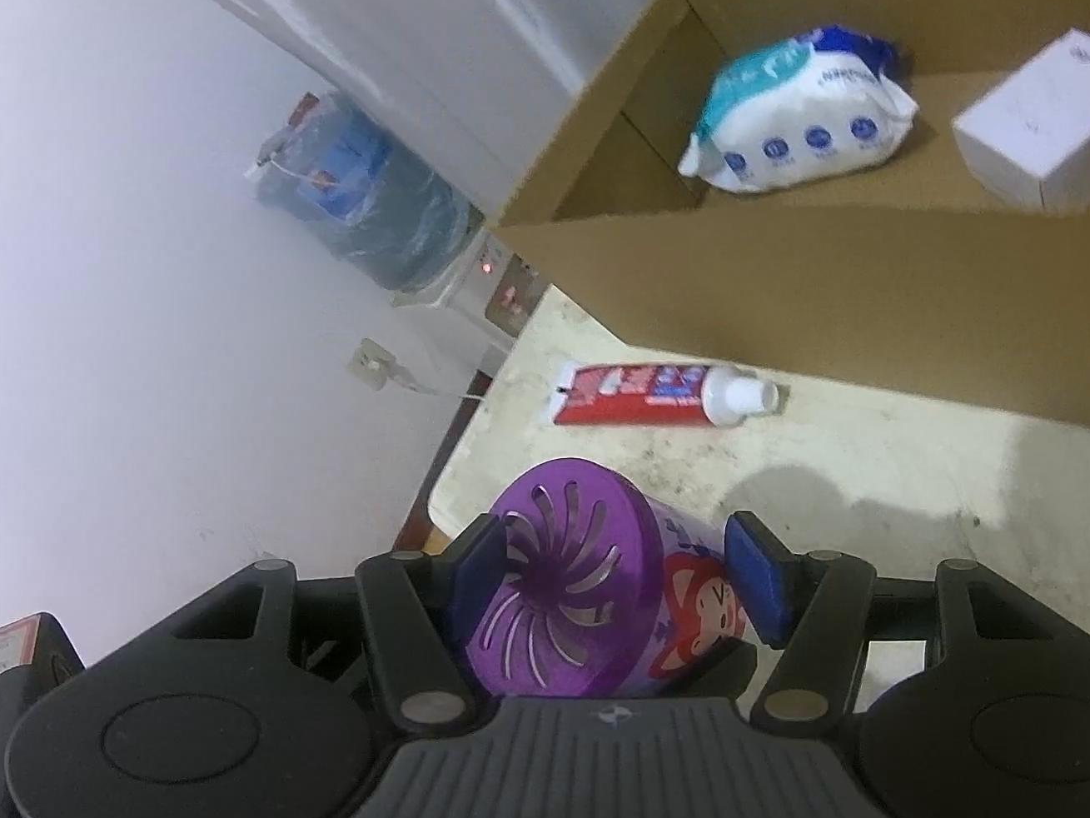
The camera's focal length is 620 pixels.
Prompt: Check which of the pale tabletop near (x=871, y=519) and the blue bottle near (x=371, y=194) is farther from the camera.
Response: The blue bottle.

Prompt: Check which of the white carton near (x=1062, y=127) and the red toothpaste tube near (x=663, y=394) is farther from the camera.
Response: The red toothpaste tube.

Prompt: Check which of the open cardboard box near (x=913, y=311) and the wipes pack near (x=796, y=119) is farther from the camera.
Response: The wipes pack.

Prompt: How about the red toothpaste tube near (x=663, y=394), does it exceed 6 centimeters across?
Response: no

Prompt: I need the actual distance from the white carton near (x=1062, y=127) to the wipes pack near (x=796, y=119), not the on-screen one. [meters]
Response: Close to 0.138 meters.

